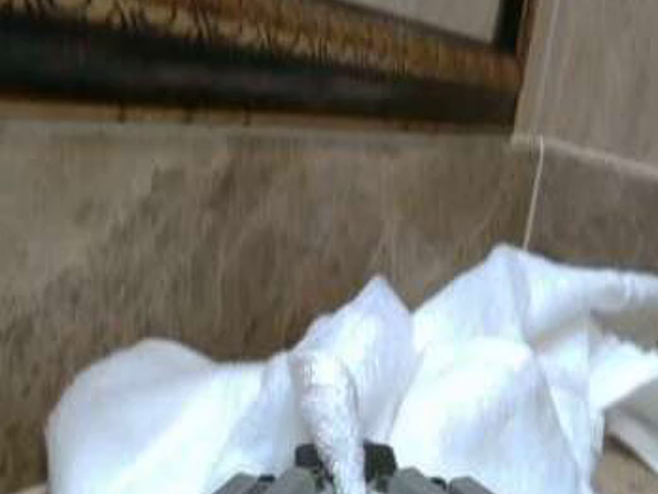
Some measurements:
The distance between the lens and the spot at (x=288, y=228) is 0.357 metres.
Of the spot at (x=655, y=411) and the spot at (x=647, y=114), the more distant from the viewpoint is the spot at (x=647, y=114).
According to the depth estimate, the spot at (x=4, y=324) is 0.245 metres from the camera.
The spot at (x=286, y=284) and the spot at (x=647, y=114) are 0.394 metres apart.
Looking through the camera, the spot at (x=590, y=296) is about 0.407 metres away.
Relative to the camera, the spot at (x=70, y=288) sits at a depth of 0.264 metres.
